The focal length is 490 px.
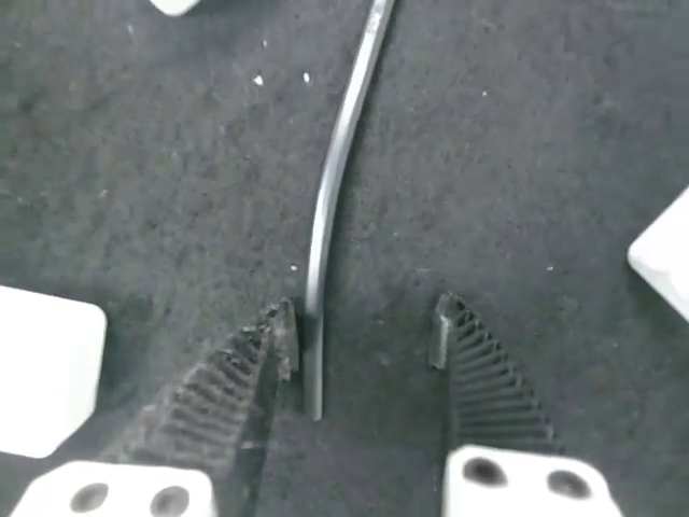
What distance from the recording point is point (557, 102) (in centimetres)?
11.1

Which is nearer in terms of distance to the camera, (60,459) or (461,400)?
(461,400)

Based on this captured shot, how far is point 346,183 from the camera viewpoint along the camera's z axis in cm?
11.3

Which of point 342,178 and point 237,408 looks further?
point 342,178

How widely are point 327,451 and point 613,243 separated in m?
0.087

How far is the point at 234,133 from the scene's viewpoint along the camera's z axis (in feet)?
0.360

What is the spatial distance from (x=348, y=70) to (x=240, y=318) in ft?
0.205

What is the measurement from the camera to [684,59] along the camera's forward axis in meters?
0.109

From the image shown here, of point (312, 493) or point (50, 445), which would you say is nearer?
point (50, 445)

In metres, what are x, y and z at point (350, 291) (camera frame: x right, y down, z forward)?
(0.003, 0.010, 0.118)

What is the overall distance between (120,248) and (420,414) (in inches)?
3.30

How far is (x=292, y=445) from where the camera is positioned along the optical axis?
12.5 cm

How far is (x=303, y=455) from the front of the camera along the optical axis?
126 mm

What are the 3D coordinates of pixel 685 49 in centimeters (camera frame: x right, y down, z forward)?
(7.8, -4.6, 10.9)

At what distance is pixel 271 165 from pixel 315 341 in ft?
0.143

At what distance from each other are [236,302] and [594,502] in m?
0.081

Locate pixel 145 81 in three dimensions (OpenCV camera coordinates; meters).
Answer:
(-0.042, -0.037, 0.107)

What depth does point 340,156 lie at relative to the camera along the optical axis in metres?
0.107

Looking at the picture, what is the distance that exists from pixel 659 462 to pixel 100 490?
5.29 inches

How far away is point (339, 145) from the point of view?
107 millimetres

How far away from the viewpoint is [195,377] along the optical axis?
9.6cm
